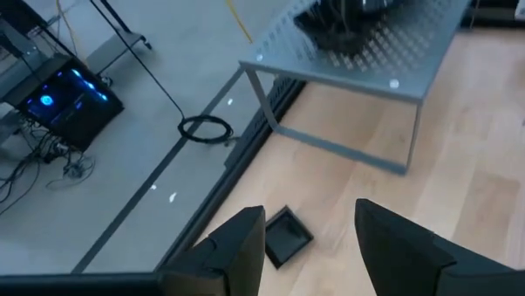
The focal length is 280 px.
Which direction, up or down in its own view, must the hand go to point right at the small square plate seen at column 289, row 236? down
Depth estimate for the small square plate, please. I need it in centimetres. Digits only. 37.5
